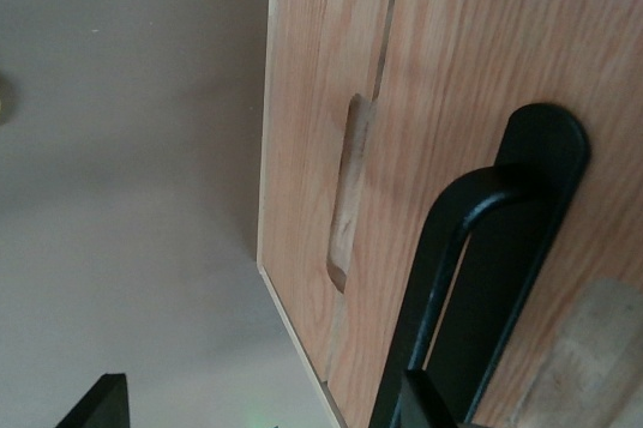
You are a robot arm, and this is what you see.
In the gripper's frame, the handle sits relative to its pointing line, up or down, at 27 millimetres up.
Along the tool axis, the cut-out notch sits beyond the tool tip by 116 millimetres.
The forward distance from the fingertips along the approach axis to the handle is 13 millimetres.
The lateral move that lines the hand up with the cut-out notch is 42 millimetres right.
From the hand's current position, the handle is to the right.
